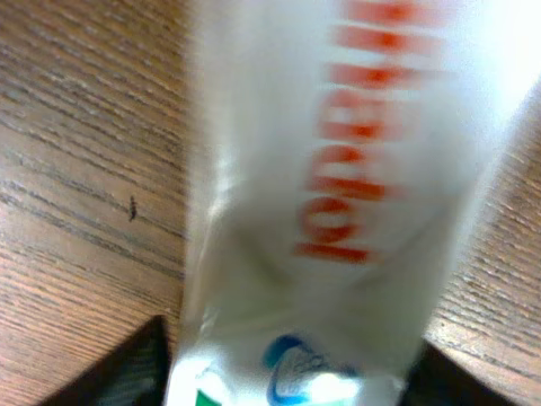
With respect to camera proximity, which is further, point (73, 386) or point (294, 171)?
point (294, 171)

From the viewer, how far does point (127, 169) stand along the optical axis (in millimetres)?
87

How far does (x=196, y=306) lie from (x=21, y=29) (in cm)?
7.4

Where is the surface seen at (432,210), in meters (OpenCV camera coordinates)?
(0.038, 0.002, 0.086)

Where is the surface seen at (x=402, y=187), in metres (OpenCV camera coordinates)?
(0.030, -0.003, 0.084)

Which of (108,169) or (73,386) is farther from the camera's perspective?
(108,169)

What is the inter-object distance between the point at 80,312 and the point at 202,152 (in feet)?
0.193

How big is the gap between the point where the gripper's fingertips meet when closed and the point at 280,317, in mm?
14

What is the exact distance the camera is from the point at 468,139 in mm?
80

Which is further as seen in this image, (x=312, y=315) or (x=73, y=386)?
(x=312, y=315)

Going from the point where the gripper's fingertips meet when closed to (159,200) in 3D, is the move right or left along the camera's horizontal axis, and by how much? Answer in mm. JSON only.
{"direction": "left", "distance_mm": 28}

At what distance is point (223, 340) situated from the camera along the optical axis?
0.084 m

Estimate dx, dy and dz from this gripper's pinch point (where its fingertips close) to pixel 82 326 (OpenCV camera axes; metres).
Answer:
(-0.054, 0.001, 0.008)

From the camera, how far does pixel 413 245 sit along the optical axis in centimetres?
8.9

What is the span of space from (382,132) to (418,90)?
11mm

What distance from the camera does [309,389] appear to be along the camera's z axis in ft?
0.251

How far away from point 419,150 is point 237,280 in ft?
0.170

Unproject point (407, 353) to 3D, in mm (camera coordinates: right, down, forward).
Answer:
(28, 31, 73)

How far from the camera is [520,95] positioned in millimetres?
78

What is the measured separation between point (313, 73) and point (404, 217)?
3.9 centimetres

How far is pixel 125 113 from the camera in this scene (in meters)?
0.082

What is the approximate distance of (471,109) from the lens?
0.255 ft

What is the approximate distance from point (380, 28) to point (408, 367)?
67 millimetres

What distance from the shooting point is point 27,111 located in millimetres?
82
